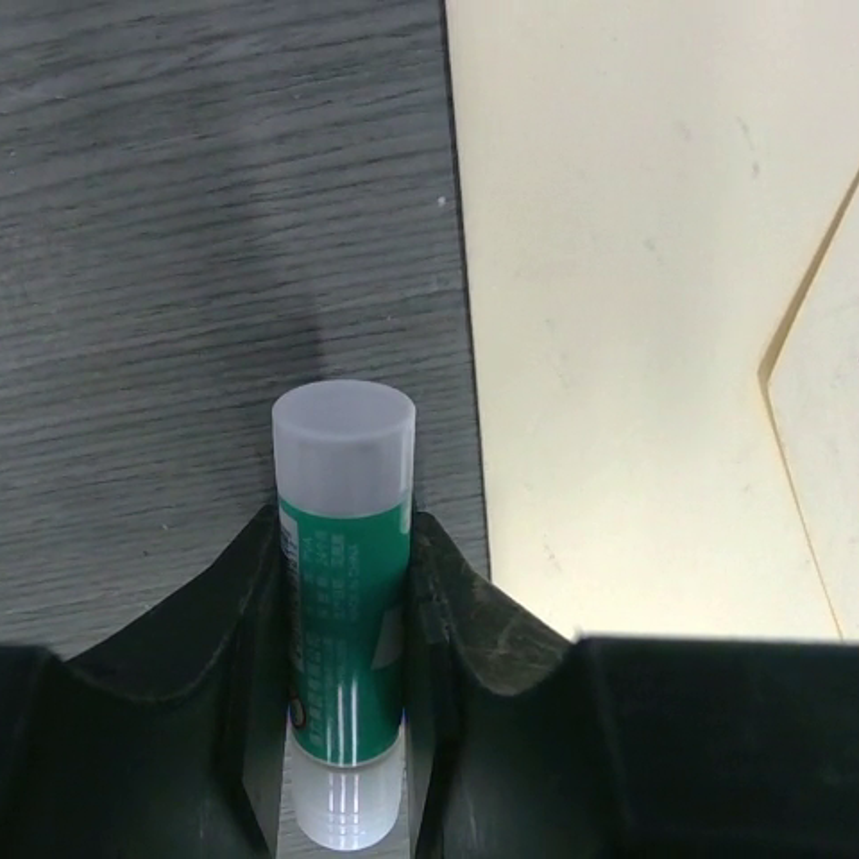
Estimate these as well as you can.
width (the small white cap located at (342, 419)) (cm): 1.9
